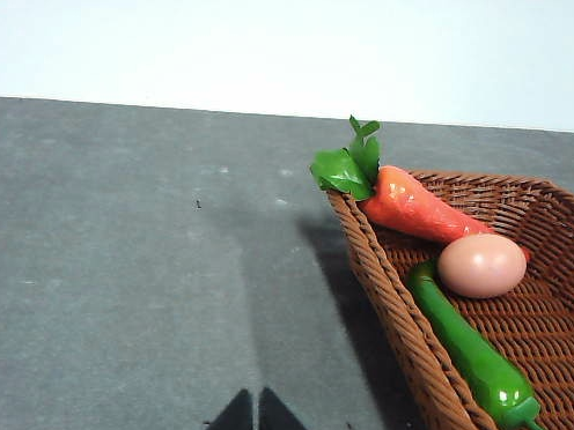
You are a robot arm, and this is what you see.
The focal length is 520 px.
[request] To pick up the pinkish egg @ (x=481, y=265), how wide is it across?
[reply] About 56 millimetres across.
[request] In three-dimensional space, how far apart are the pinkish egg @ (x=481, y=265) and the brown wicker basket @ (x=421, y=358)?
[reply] Around 142 millimetres.
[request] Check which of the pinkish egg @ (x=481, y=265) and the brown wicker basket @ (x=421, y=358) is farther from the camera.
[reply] the pinkish egg
